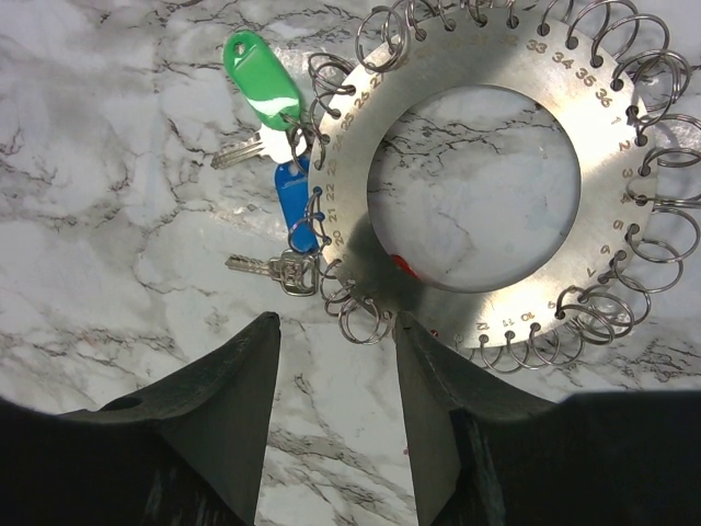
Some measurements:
<question>The green key at (266, 84) — left of the gripper or not? True or false?</question>
<answer>true</answer>
<question>Is the blue key at (290, 181) sitting left or right of the fingertips?</question>
<answer>left</answer>
<question>Moving forward 60 millimetres along where it's aimed, does the hand stay short of the blue key at (290, 181)? True or false?</question>
<answer>true</answer>
